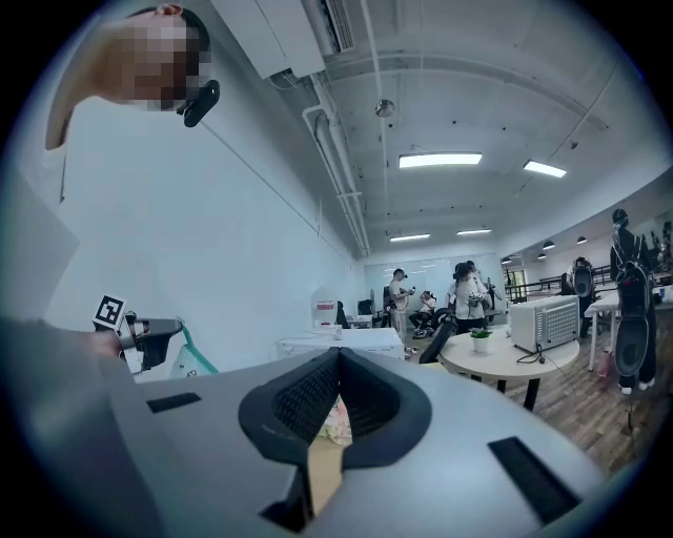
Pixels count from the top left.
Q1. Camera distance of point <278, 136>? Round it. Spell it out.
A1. one hundred thirty-six centimetres

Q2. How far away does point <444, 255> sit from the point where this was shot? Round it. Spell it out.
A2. four hundred seventy-six centimetres

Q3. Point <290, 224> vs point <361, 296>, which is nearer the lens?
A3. point <290, 224>

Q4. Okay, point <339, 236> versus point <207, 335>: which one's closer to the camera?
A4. point <207, 335>

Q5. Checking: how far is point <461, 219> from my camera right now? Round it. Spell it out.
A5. four hundred fifty-three centimetres

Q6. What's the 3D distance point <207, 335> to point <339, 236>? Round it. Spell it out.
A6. three hundred twenty-nine centimetres

